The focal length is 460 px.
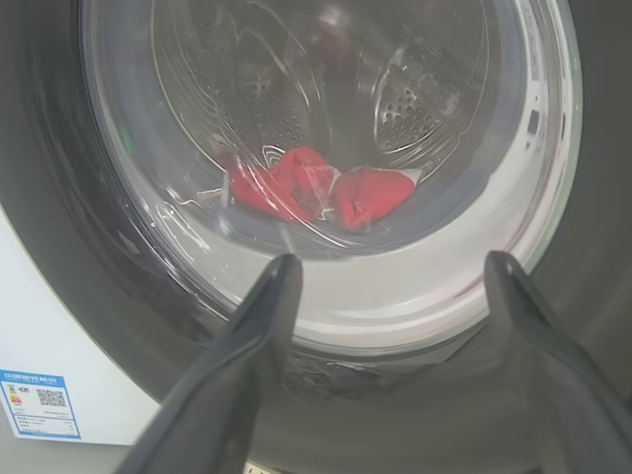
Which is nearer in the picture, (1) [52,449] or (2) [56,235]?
(2) [56,235]

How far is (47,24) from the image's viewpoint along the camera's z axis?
11.89 inches

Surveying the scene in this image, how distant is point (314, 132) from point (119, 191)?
16.2 cm

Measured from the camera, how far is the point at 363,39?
0.353 metres

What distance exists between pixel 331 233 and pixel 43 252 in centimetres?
22.0

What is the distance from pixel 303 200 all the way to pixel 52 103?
0.203 m

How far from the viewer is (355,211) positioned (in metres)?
0.426

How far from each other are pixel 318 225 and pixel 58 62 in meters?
0.231

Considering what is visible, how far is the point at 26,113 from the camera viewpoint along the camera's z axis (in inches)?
12.62

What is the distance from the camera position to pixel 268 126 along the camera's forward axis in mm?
406

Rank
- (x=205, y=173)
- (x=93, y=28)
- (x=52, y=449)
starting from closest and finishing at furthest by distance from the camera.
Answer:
(x=93, y=28)
(x=205, y=173)
(x=52, y=449)

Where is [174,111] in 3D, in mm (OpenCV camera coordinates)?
(-112, -101, 382)

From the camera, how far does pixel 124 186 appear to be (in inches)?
14.89

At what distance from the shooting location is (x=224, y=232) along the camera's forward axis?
1.357 feet

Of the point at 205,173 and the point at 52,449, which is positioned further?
the point at 52,449

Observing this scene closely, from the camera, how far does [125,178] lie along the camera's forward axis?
378mm

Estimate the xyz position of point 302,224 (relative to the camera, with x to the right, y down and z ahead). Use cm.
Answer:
(-1.0, -1.1, 42.9)

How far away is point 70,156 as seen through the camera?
1.137 ft

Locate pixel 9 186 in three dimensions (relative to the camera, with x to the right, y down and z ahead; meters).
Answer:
(-0.209, -0.036, 0.344)

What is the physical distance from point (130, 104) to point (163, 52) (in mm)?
46

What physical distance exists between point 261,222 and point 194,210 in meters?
0.057

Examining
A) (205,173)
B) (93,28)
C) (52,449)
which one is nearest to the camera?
(93,28)
